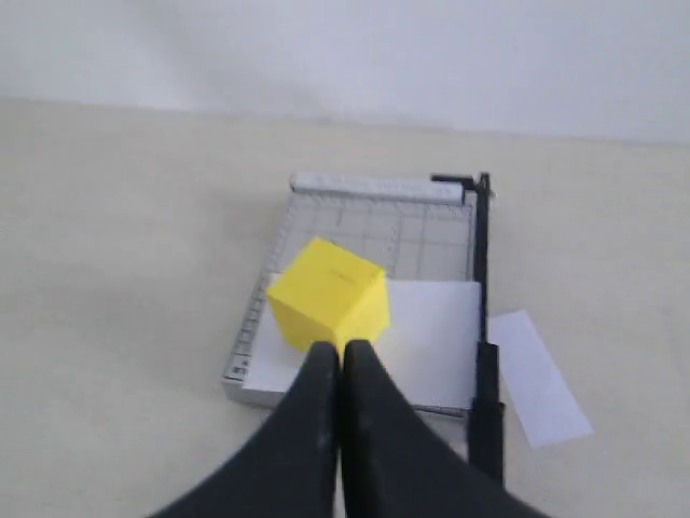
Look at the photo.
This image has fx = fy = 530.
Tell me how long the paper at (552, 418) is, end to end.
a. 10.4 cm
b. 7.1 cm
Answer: a
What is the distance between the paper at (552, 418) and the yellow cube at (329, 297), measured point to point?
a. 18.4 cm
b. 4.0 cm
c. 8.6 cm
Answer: a
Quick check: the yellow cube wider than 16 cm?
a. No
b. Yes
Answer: a
